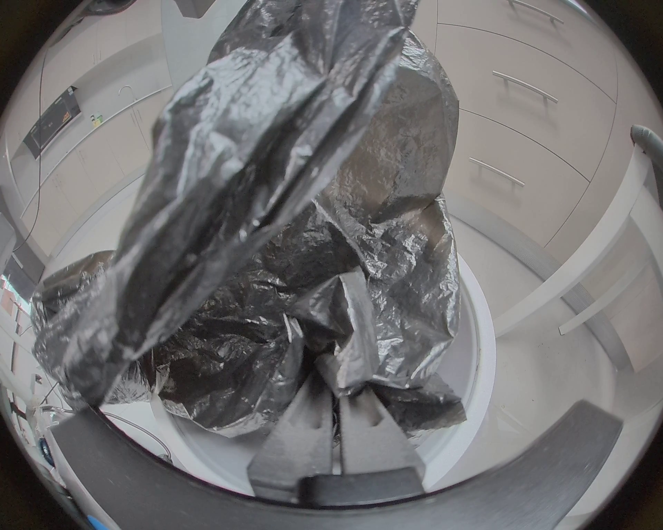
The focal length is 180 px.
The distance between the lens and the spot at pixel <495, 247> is 448 millimeters.
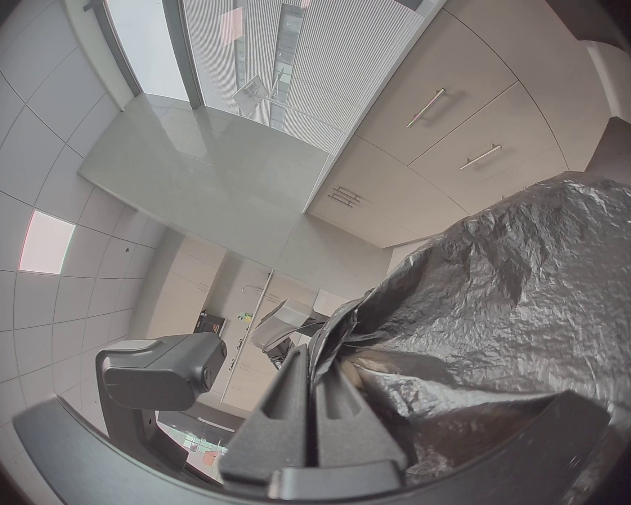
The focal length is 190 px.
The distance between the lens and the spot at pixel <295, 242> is 1263 millimeters.
